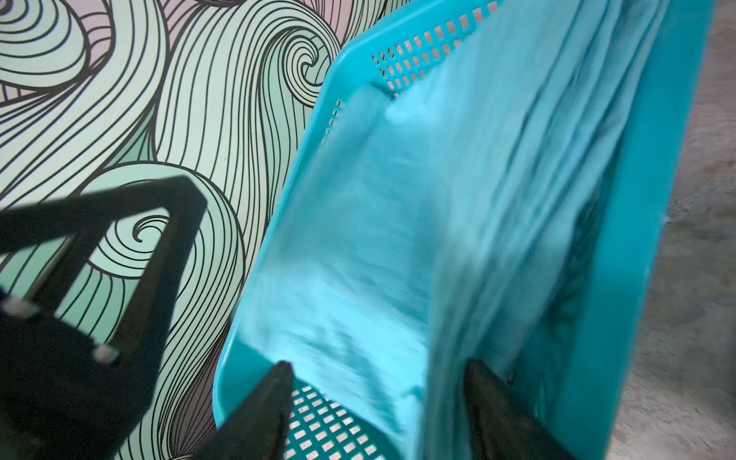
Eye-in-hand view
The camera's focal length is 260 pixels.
pixel (201, 126)–pixel (614, 91) distance (m) ... 0.397
pixel (261, 127) to pixel (200, 154) straight line (m) ... 0.089
camera depth of pixel (664, 308) (m) ... 0.138
camera proximity pixel (614, 91) vs pixel (345, 189) ... pixel (614, 91)
pixel (281, 422) distance from lens (m) ... 0.086
camera-to-pixel (200, 154) distance (m) ... 0.339
